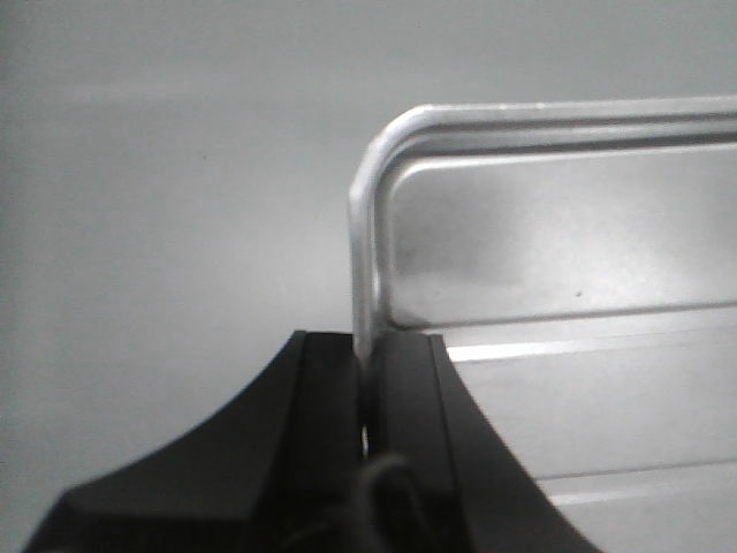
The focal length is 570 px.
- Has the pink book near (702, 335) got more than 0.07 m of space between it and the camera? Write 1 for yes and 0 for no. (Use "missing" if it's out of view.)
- missing
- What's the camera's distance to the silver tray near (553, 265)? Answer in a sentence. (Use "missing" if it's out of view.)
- The depth at the silver tray near (553, 265) is 0.151 m.
